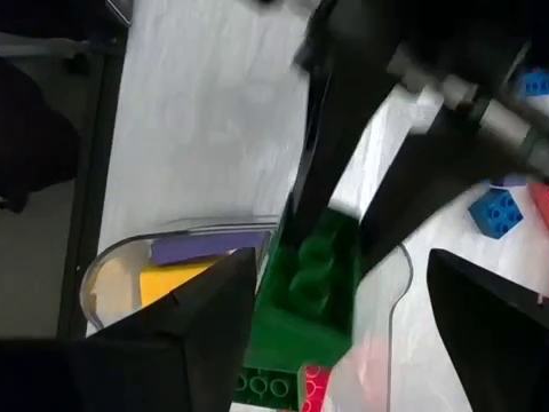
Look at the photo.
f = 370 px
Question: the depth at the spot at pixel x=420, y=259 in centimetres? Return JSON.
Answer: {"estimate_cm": 31.9}

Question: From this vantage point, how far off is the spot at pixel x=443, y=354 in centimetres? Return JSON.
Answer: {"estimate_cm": 33.2}

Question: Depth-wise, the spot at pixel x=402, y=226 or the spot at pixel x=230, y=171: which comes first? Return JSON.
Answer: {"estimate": "spot at pixel x=402, y=226"}

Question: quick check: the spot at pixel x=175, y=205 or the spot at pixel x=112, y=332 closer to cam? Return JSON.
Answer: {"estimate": "spot at pixel x=112, y=332"}

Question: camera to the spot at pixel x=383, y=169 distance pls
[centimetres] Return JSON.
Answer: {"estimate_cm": 30.5}

